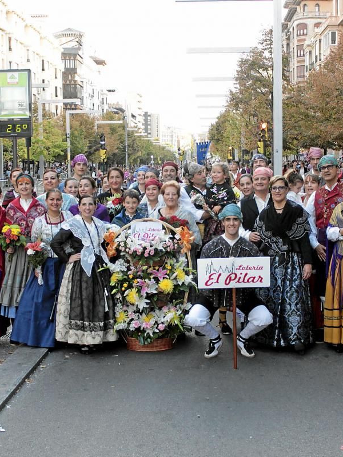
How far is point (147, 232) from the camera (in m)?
6.910
